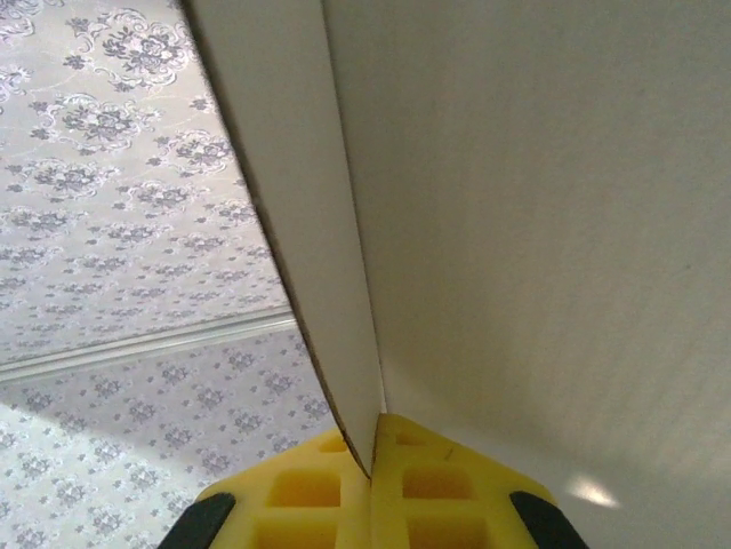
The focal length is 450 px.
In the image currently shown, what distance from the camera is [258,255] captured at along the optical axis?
2.096 feet

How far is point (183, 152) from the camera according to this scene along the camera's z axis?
1.351ft

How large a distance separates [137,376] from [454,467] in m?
0.917

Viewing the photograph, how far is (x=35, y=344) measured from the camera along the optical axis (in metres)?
0.785

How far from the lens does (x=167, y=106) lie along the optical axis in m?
0.359

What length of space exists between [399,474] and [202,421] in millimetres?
843

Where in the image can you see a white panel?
[514,229]

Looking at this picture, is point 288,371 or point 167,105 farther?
point 288,371

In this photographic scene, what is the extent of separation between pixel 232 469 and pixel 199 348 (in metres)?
0.234

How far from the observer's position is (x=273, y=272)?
0.706 meters

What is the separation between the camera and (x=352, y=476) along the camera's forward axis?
0.070 metres

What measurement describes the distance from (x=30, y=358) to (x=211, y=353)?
337 millimetres

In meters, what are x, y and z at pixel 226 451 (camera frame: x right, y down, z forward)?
(-0.253, 0.317, 0.799)

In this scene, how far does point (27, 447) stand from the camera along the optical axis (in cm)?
81.2

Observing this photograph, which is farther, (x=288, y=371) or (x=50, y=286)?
(x=288, y=371)

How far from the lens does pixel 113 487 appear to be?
2.572 feet

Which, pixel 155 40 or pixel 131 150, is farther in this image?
pixel 131 150

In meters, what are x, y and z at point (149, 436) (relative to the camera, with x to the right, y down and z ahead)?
(-0.400, 0.296, 0.813)
